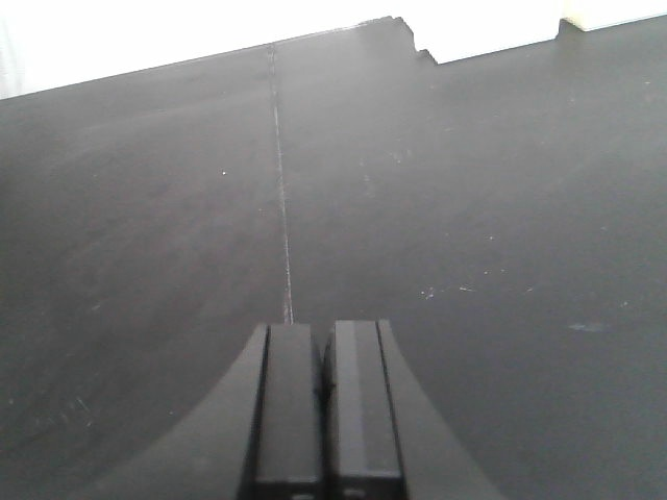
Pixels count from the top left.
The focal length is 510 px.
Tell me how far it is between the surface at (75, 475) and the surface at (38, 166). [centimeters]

I'd say 38.9 centimeters.

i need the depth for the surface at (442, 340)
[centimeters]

The surface at (442, 340) sits about 27.1 centimeters away.

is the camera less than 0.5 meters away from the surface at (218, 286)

yes

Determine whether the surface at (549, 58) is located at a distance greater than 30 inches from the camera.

no

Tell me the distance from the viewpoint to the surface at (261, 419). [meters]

0.083 meters or so.

